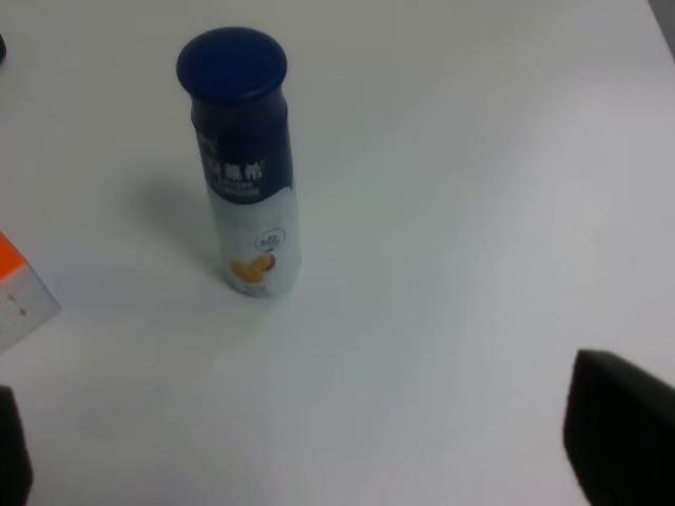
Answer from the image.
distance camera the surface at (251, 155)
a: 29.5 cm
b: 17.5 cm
a: 29.5 cm
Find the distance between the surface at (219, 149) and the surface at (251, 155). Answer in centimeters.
1.4 cm
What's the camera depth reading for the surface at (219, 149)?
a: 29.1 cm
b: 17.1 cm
a: 29.1 cm
